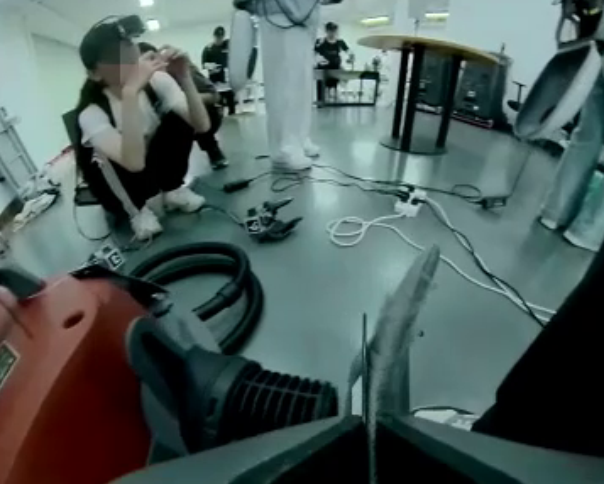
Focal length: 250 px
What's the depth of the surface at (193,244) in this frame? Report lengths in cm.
87.0 cm
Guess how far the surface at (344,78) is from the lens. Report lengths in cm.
418.4 cm
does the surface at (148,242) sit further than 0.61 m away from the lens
Yes
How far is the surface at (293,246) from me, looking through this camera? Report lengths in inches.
35.2 in
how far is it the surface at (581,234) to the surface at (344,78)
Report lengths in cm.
446.9 cm
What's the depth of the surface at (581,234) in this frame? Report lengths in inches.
27.8 in
